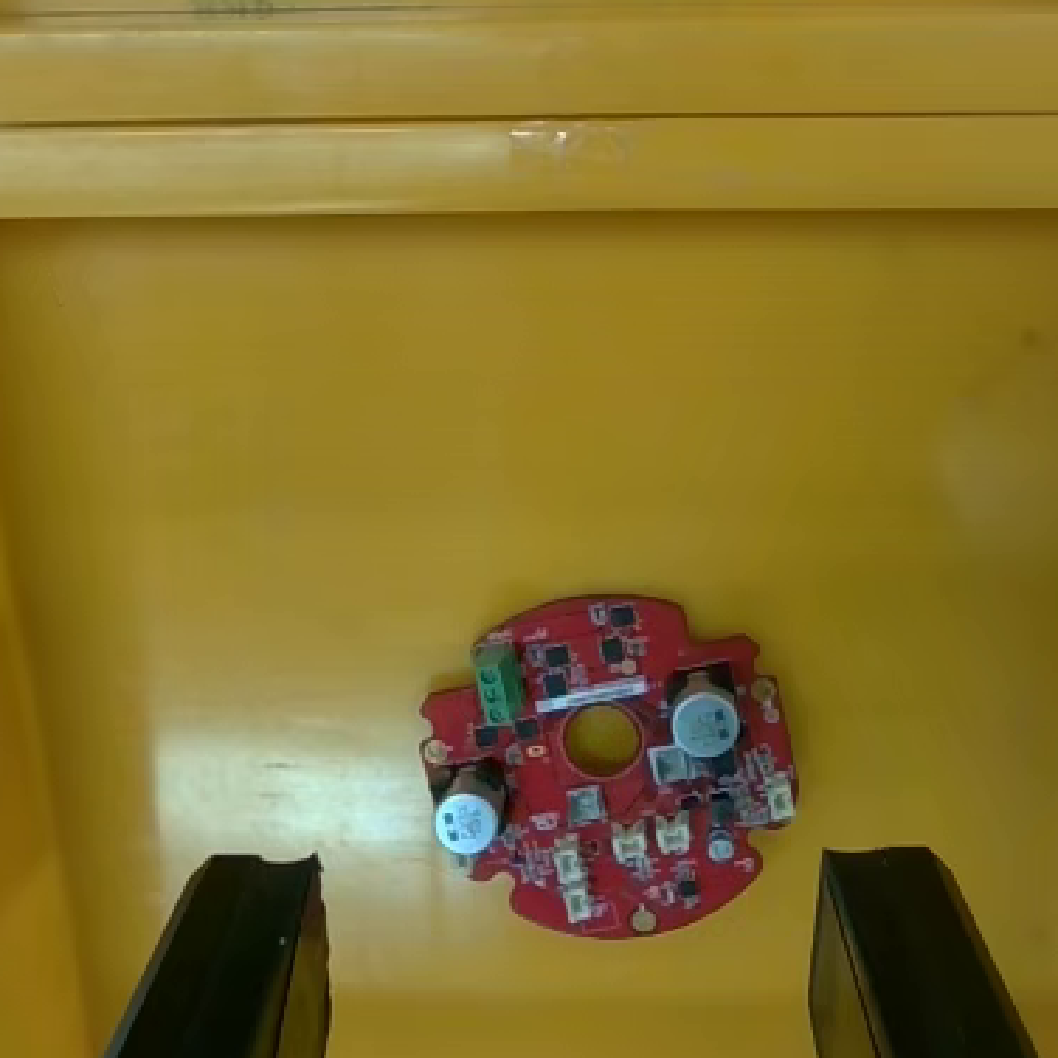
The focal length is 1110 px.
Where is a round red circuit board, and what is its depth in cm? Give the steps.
Location: (606, 761)
Endpoints: (437, 805), (786, 727)
Apparent size = sqrt((786 - 437)**2 + (805 - 727)**2) = 358 px
Real size ~ 8.7 cm
Distance = focal length * real size / apparent size = 1110 * 8.7 / 358 = 27.0 cm
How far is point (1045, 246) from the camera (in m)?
0.247
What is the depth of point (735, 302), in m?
0.253
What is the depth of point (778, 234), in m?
0.248
